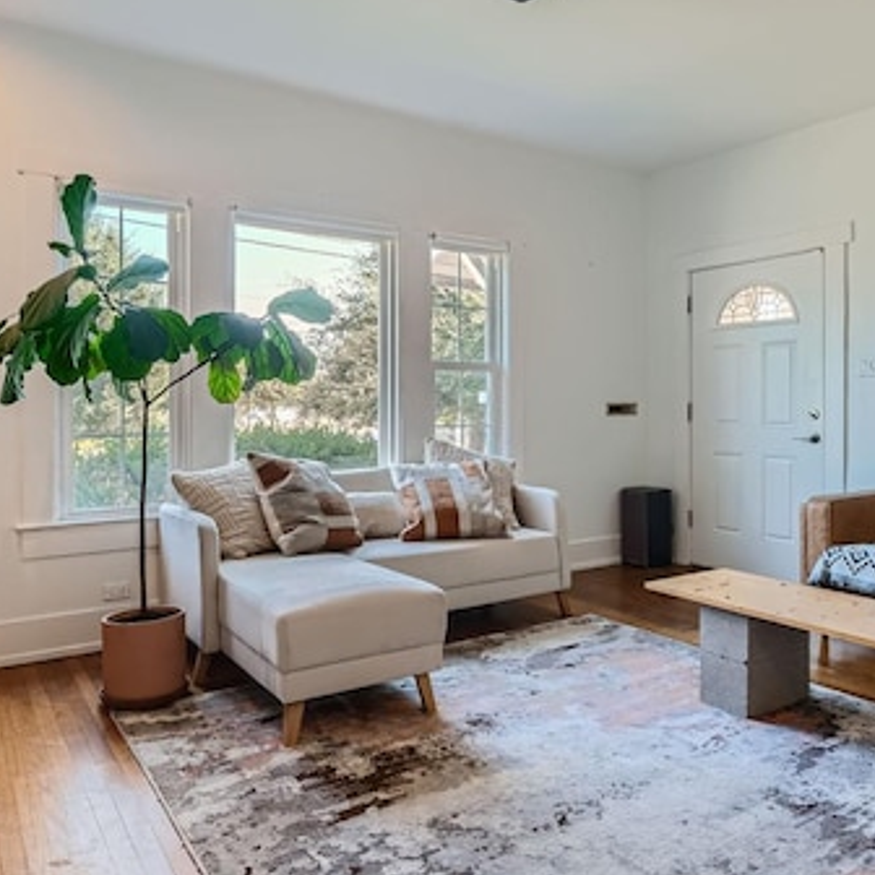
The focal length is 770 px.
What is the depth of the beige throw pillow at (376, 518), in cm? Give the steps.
Endpoints: (353, 511), (403, 511)
Actual size ≈ 25.2 cm
Size in pixels = 403 - 353 = 50 px
Distance from the camera = focal length · actual size / size in pixels = 770 · 25.2 / 50 = 388.1 cm
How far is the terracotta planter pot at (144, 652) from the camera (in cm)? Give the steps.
Endpoints: (147, 608), (147, 708)
Actual size ≈ 35.9 cm
Size in pixels = 708 - 608 = 100 px
Distance from the camera = focal length · actual size / size in pixels = 770 · 35.9 / 100 = 276.4 cm
